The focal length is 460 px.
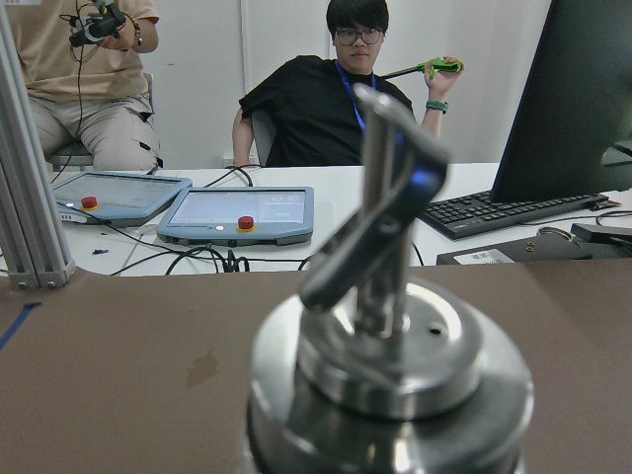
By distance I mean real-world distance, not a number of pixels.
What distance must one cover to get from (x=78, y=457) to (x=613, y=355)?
0.497 m

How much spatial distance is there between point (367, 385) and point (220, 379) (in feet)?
1.034

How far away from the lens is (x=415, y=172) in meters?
0.138

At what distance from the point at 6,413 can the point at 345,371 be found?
383 mm

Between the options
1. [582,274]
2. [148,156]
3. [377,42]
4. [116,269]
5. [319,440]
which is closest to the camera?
[319,440]

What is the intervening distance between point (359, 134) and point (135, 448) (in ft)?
4.139

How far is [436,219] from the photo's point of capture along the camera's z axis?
92.1 cm

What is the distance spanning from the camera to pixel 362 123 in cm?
150.0

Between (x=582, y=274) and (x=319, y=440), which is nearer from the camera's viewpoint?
(x=319, y=440)

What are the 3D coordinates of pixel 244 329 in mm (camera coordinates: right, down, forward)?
(-77, 101, 488)

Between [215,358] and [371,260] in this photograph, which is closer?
[371,260]

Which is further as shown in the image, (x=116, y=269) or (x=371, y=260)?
(x=116, y=269)

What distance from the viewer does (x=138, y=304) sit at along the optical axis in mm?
524

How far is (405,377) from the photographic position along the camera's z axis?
14.3cm

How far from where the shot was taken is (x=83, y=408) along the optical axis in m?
0.394

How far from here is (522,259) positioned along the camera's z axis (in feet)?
2.255

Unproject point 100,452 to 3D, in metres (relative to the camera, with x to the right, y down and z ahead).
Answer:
(-0.170, 0.171, 0.357)

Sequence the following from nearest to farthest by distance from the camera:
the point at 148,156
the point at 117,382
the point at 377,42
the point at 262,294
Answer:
the point at 117,382 < the point at 262,294 < the point at 148,156 < the point at 377,42

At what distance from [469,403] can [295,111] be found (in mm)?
1448

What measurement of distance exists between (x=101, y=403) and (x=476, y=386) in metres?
0.359

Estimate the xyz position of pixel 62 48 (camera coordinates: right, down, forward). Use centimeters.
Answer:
(-78.5, -57.8, 140.6)

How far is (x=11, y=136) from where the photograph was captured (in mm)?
460

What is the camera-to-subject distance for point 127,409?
39.4cm
